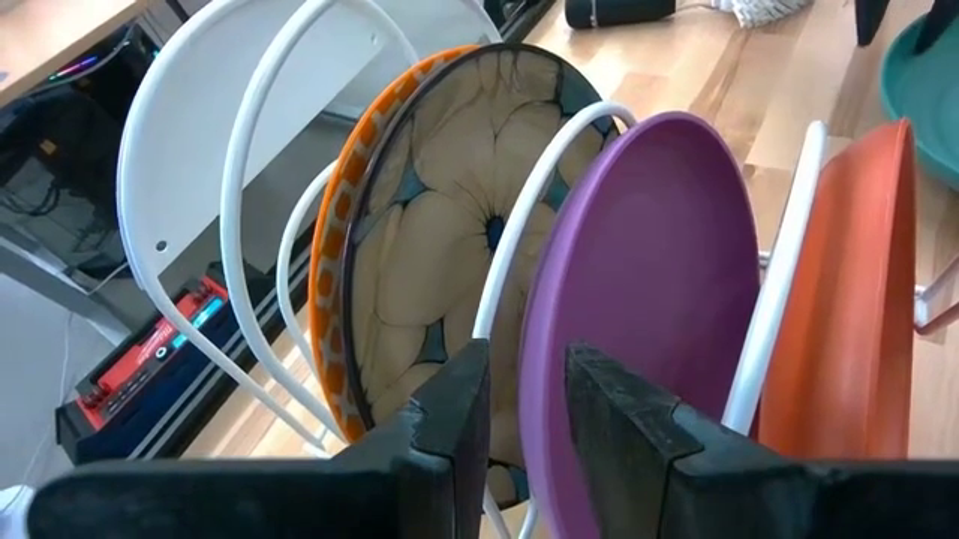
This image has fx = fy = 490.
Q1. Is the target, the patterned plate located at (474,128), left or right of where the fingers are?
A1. Left, judging by the image.

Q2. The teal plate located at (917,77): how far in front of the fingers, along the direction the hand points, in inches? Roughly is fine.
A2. That'd be 11 in.

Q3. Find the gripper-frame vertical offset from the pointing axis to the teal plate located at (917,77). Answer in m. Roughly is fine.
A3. The gripper's vertical error to the teal plate located at (917,77), expressed in its own frame, is 0.07 m up.

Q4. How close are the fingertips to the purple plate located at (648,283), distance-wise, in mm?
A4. approx 131 mm

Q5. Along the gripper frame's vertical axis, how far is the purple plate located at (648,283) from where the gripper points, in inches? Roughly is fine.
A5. The up/down offset of the purple plate located at (648,283) from the tool axis, in the gripper frame, is 1 in down.

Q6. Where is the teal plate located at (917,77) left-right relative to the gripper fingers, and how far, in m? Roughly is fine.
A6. 0.31 m right to line up with the teal plate located at (917,77).

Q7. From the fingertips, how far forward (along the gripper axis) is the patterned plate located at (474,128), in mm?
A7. Roughly 117 mm.

